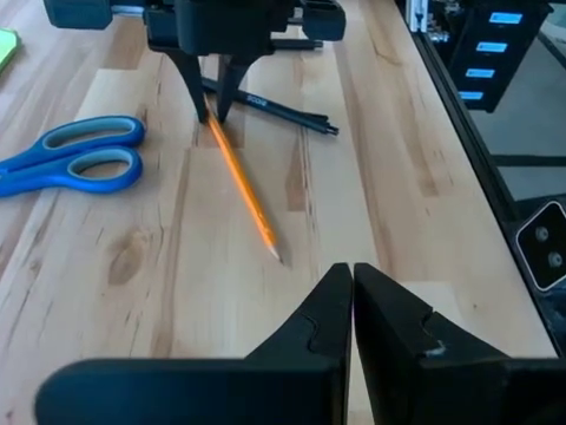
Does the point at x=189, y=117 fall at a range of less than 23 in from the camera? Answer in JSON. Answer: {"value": true}
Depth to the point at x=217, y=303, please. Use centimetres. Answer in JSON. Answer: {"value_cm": 22.6}
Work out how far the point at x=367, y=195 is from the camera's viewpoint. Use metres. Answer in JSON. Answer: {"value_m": 0.277}
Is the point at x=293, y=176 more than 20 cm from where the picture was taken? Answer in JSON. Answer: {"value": true}
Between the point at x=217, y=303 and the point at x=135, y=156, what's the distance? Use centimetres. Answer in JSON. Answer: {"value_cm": 12.5}
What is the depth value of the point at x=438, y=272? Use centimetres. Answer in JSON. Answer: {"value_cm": 24.1}
